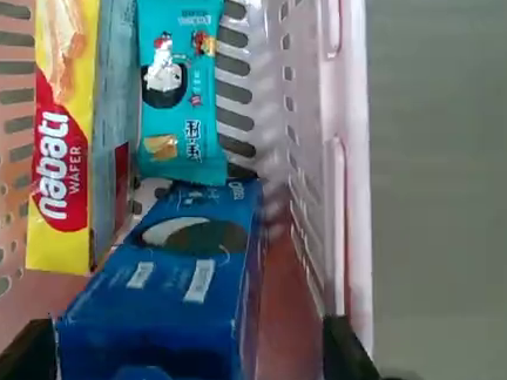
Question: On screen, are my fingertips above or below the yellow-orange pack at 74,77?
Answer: below

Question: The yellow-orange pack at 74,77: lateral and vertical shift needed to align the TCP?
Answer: left by 5.9 cm, up by 8.7 cm

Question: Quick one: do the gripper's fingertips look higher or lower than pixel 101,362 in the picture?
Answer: higher

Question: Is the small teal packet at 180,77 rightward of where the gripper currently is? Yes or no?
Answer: no

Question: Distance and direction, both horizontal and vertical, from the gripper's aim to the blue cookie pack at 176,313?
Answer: left by 0.5 cm, up by 0.7 cm

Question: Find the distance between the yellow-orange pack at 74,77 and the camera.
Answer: 21.2 cm

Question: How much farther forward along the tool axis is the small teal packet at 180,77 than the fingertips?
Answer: 12.3 cm

